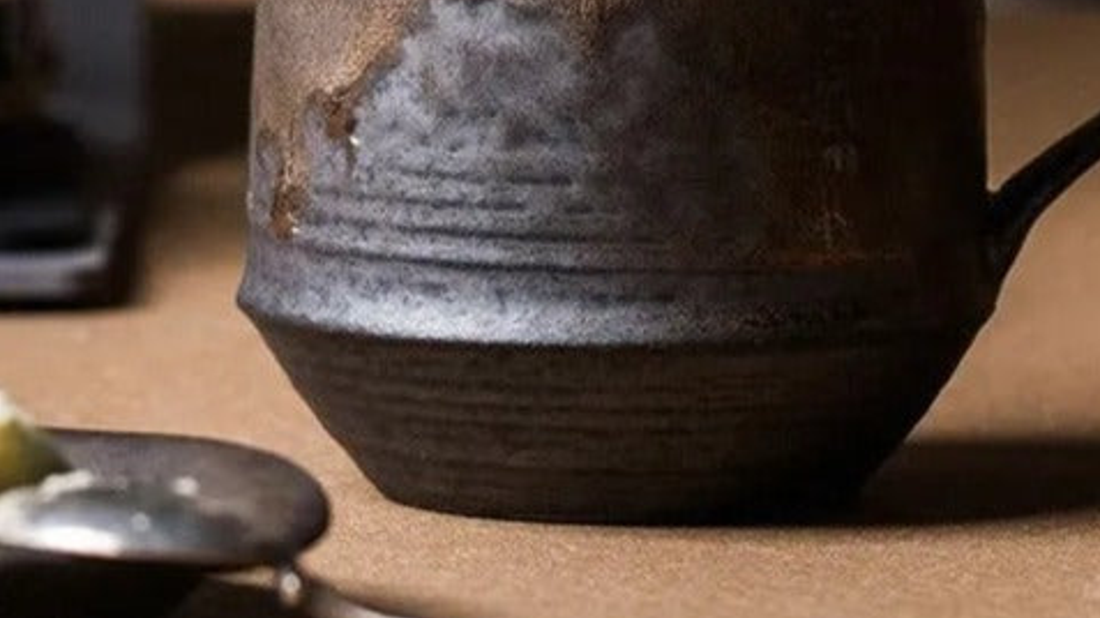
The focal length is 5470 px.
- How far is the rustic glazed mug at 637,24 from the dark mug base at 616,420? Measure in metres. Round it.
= 0.04
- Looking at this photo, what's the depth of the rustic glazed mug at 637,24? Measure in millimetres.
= 592
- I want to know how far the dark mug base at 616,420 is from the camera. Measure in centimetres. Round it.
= 60
